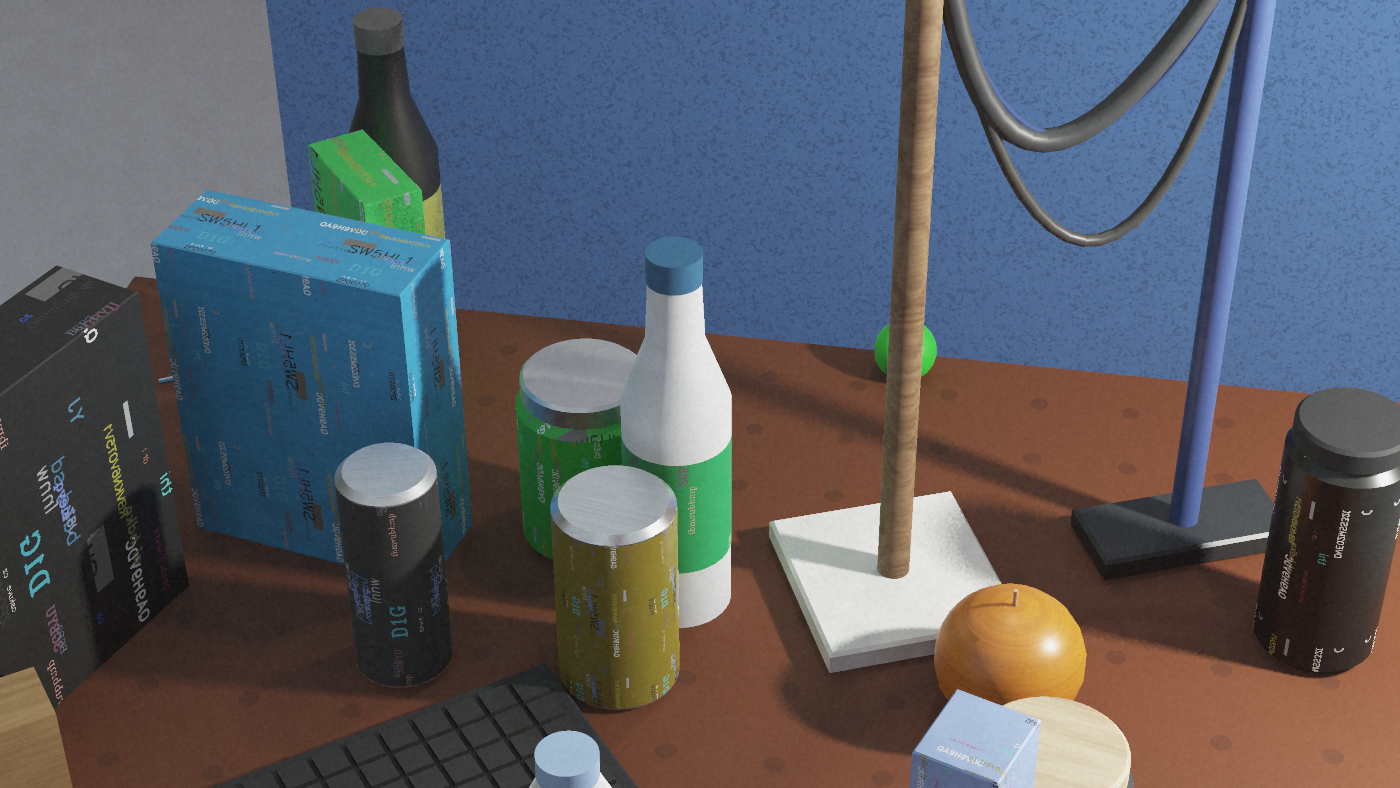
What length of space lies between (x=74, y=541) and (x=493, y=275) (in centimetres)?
75.9

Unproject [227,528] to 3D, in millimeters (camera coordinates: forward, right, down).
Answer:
(1400, -278, 79)

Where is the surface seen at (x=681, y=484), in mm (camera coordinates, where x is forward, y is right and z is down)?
(1276, -10, 49)

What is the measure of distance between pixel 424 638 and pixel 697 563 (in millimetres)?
155

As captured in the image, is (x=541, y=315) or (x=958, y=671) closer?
(x=958, y=671)

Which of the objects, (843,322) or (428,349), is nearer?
(428,349)

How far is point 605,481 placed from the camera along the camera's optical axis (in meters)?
1.25

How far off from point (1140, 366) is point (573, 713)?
80.3 cm

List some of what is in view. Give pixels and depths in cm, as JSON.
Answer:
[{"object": "box", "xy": [306, 363], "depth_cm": 130.1}]

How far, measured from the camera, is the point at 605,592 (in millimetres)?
1228

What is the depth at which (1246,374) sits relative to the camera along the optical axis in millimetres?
1902

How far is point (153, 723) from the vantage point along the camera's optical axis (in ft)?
4.19

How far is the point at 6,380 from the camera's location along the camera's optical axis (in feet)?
3.88

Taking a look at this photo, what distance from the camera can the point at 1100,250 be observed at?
186.0cm

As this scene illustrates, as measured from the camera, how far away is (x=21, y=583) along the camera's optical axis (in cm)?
122.9

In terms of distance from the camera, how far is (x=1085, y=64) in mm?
1769

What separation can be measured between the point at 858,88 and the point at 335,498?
0.64 m

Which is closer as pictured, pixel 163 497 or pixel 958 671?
pixel 958 671
